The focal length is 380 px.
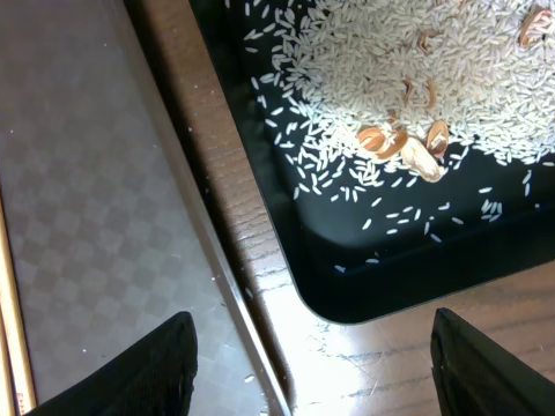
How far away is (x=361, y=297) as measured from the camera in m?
0.190

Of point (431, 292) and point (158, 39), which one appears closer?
point (431, 292)

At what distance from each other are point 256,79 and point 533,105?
14.3 cm

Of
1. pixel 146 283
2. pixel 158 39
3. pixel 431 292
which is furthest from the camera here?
pixel 146 283

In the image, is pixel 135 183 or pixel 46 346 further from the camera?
pixel 46 346

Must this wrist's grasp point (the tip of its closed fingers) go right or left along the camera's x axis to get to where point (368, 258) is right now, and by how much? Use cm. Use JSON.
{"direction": "right", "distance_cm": 4.4}

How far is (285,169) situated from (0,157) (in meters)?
0.152

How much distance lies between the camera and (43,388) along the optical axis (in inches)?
9.25

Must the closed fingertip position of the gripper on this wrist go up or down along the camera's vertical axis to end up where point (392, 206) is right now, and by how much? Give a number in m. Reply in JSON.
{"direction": "up", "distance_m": 0.035}

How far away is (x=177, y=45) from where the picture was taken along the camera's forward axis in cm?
19.4

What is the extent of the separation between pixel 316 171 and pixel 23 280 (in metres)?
0.177

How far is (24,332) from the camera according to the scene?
0.229 metres

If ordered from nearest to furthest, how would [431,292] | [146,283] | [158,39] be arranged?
[431,292]
[158,39]
[146,283]

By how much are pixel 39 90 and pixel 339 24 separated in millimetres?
157

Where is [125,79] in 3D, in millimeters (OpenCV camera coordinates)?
(-77, -66, 198)

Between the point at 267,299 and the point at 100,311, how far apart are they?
0.316 feet

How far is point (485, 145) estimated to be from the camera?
0.189 m

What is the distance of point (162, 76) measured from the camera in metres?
0.198

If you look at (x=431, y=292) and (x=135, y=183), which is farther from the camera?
(x=135, y=183)

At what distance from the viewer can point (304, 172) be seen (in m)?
0.199

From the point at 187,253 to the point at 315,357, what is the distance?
9.7 centimetres

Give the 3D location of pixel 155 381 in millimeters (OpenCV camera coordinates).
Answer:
(-23, 33, 74)

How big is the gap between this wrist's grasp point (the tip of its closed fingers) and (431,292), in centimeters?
9.9

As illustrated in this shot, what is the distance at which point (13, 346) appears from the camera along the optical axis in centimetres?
22.7

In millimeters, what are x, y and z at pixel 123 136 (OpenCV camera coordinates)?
(-81, -37, 203)

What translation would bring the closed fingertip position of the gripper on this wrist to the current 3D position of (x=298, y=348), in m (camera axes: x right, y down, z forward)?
(0.006, 0.049, 0.128)

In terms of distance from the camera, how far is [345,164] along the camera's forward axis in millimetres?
197
